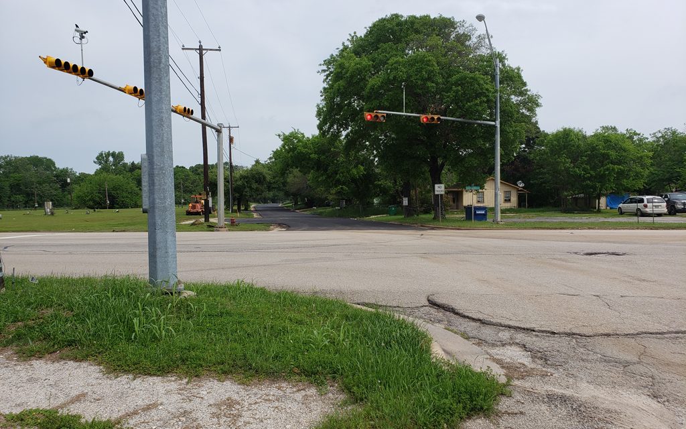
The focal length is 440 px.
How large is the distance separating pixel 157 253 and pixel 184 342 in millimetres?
1733

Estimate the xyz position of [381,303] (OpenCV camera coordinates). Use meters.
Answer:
(0.58, 1.34, 6.58)

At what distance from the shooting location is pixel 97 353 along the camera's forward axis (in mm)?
4133

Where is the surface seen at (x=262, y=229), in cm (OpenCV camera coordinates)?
(-486, 92, 2661)

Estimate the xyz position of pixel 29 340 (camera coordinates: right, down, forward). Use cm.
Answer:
(-315, 127, 440)

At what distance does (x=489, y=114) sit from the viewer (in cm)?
2617

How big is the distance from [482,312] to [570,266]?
195 inches

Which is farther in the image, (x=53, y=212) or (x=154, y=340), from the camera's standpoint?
(x=53, y=212)

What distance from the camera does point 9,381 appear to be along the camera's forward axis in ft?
12.0

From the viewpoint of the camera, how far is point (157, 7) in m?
5.64

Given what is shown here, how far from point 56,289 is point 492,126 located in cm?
2450

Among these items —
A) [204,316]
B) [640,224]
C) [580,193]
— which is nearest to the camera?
[204,316]

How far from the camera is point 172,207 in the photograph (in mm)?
5551

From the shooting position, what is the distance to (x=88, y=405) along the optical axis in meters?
3.25

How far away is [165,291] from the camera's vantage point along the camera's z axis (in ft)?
17.8

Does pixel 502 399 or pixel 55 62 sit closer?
pixel 502 399

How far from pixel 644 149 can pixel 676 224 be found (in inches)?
1254

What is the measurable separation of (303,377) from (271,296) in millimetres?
2470

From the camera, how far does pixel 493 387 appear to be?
11.5ft

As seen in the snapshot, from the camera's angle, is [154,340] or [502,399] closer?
[502,399]

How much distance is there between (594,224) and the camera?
24.5 metres

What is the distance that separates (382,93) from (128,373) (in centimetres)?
2357

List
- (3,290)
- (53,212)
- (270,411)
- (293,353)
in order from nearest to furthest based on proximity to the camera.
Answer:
(270,411)
(293,353)
(3,290)
(53,212)
